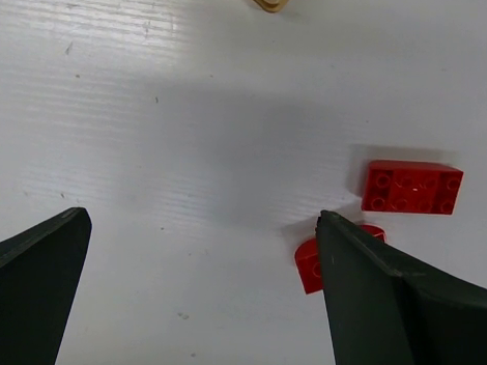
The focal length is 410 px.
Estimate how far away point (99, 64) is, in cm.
25.5
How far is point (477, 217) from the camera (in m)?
0.298
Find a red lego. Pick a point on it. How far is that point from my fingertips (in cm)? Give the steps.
Where the fingertips would meet: at (195, 220), depth ≈ 14.9 cm
Red lego: at (400, 186), depth ≈ 26.7 cm
Forward = object depth − fingertip depth = 26.7 − 14.9 = 11.8 cm
Right of the fingertips ≈ 13.0 cm
Down from the fingertips ≈ -0.9 cm
Straight-line distance = √(forward² + right² + down²) = √(11.8² + 13.0² + (-0.9)²) = 17.6 cm
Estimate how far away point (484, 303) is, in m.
0.065
